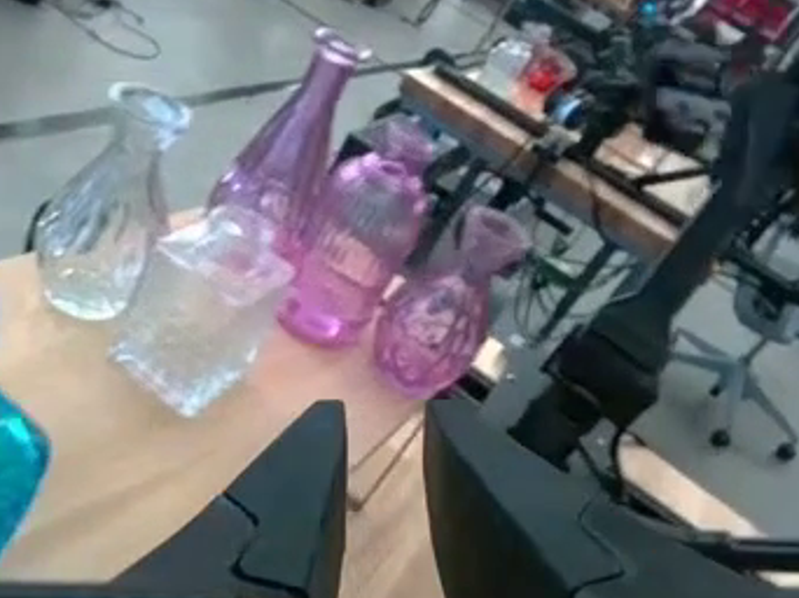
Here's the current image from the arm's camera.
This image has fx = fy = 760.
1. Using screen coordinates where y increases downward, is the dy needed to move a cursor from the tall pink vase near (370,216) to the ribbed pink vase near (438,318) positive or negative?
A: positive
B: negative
A
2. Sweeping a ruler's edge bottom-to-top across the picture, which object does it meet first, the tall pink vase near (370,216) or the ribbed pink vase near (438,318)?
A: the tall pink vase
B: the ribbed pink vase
B
